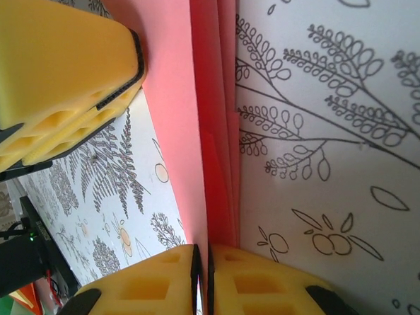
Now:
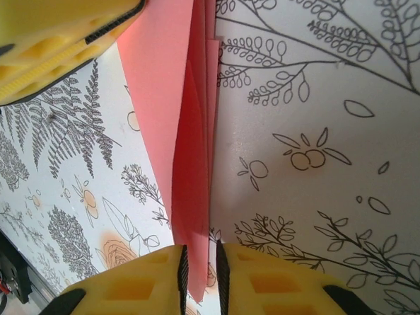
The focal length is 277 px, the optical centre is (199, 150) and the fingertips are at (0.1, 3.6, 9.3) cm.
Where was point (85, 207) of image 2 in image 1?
[121, 244]
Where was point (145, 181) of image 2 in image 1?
[171, 231]
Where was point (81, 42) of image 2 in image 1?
[93, 109]
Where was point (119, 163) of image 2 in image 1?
[149, 210]
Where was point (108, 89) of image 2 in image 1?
[139, 140]
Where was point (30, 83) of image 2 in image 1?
[58, 144]
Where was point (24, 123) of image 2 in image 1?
[75, 159]
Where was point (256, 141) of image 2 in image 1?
[275, 213]
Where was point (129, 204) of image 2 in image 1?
[157, 250]
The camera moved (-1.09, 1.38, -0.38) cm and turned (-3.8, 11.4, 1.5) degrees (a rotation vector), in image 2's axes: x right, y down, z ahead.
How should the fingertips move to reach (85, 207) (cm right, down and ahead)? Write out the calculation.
In image 1: (121, 244)
Lens distortion: small
Corrected for the turn = (121, 244) rotated by (3.8, -11.4, -1.5) degrees = (62, 233)
Disparity in y = 233 − 207 = 26 px
Pixels from centre = 233 − 150 = 83 px
Depth = (focal length × move down − pixels from centre × move ahead) ÷ disparity = (277 × 1.38 − 83 × (-0.38)) ÷ 26 = (382.26 − (-31.54)) ÷ 26 = 413.8 ÷ 26 = 15.9 cm
Right of the camera = (x − centre x) × depth ÷ focal length = (85 − 199) × 15.9 ÷ 277 = -6.5 cm
Down from the camera = (y − centre y) × depth ÷ focal length = (207 − 150) × 15.9 ÷ 277 = 3.3 cm
Offset = (right, down, depth) − fingertips = (-6.5, 3.3, 15.9) − (0.1, 3.6, 9.3) = (-6.6, -0.3, 6.6) cm
Would closing now pinch that exact spot? no
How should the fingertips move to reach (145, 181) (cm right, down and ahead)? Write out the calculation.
In image 1: (171, 231)
Lens distortion: small
Corrected for the turn = (171, 231) rotated by (3.8, -11.4, -1.5) degrees = (116, 216)
Disparity in y = 216 − 181 = 35 px
Pixels from centre = 216 − 150 = 66 px
Depth = (focal length × move down − pixels from centre × move ahead) ÷ disparity = (277 × 1.38 − 66 × (-0.38)) ÷ 35 = (382.26 − (-25.08)) ÷ 35 = 407.34 ÷ 35 = 11.6 cm
Right of the camera = (x − centre x) × depth ÷ focal length = (145 − 199) × 11.6 ÷ 277 = -2.3 cm
Down from the camera = (y − centre y) × depth ÷ focal length = (181 − 150) × 11.6 ÷ 277 = 1.3 cm
Offset = (right, down, depth) − fingertips = (-2.3, 1.3, 11.6) − (0.1, 3.6, 9.3) = (-2.4, -2.3, 2.3) cm
Would closing now pinch that exact spot? no
